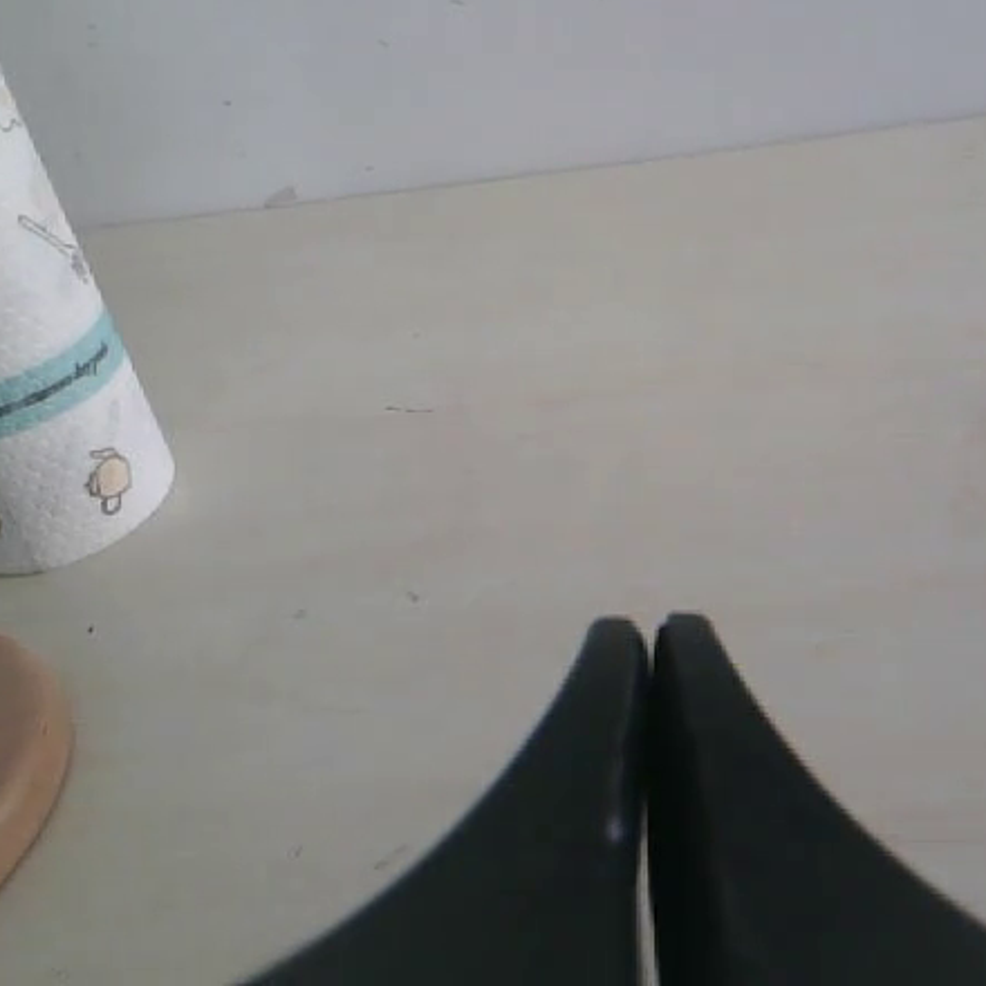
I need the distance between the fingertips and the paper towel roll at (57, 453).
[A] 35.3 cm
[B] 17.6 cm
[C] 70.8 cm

A

